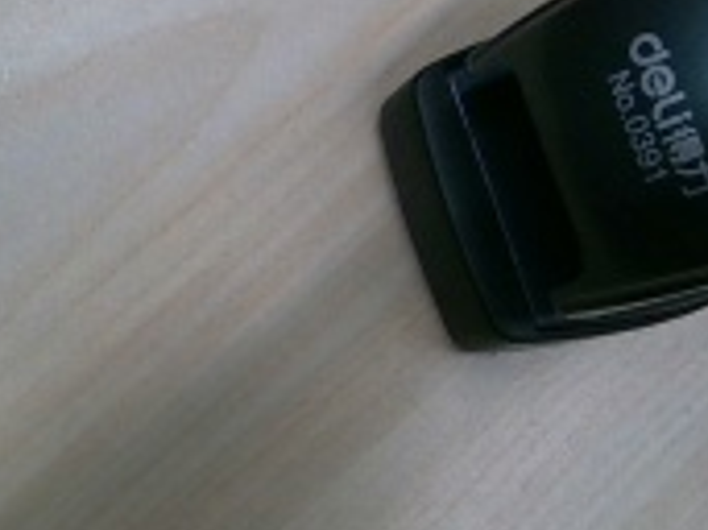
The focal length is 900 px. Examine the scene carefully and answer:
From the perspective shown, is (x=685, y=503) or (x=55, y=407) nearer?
(x=55, y=407)

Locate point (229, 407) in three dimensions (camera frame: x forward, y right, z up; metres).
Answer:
(0.138, -0.019, -0.022)

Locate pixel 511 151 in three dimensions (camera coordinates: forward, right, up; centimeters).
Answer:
(13.3, 2.3, 1.7)

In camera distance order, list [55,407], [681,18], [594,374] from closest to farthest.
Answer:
[681,18], [55,407], [594,374]

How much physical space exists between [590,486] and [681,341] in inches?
1.19

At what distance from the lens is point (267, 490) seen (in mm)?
138

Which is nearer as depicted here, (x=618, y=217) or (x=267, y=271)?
(x=618, y=217)

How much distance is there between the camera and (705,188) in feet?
0.372

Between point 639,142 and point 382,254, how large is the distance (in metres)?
0.047

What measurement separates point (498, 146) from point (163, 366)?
0.060 meters

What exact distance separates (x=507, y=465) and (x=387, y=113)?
0.198 feet

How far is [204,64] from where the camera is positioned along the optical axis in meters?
0.146

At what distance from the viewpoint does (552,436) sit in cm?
15.0

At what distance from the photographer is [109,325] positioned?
0.446 feet

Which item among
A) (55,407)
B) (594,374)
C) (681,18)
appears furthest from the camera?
(594,374)

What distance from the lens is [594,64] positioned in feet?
0.386

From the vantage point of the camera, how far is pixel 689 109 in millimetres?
113

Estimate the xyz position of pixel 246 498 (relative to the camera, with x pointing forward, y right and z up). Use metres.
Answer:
(0.137, -0.016, -0.035)

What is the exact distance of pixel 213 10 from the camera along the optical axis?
14.7 centimetres

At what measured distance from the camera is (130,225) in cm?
13.9

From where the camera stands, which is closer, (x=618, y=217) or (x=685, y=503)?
(x=618, y=217)
